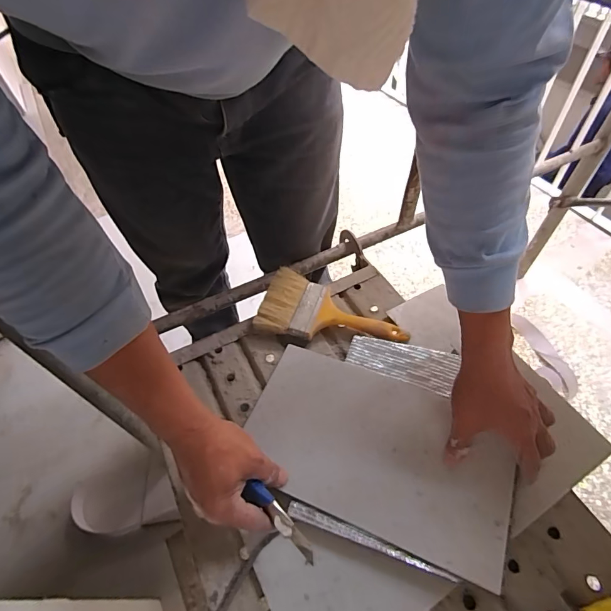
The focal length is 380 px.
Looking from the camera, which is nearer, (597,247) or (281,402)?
(281,402)

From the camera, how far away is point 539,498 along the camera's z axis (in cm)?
40.8

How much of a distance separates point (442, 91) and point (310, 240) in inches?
14.81

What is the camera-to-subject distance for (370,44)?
0.176m

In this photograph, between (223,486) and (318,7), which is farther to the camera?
(223,486)

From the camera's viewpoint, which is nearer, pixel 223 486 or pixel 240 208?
pixel 223 486

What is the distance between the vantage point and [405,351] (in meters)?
0.510

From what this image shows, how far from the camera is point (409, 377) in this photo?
0.492 m

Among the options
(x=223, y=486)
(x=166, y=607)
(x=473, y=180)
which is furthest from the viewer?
(x=166, y=607)

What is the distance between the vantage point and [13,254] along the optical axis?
0.264 metres

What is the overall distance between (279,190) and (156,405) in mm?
341

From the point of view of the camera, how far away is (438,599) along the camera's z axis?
1.220 ft

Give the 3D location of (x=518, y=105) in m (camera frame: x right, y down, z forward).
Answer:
(0.158, -0.148, 0.270)

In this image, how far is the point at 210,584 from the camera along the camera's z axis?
1.293 ft

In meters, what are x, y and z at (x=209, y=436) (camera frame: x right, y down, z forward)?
(-0.088, 0.121, 0.360)

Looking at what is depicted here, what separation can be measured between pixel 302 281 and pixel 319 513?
0.319m

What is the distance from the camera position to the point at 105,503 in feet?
2.869

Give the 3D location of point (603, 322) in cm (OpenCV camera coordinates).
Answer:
(93.0, 5.2, 113.1)

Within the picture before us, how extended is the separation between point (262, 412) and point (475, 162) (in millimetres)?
360

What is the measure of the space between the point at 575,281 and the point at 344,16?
4.588 feet

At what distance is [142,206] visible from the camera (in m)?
0.544

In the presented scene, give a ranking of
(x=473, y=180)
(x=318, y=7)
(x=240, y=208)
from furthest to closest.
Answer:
(x=240, y=208) → (x=473, y=180) → (x=318, y=7)

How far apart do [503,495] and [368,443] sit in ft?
0.496
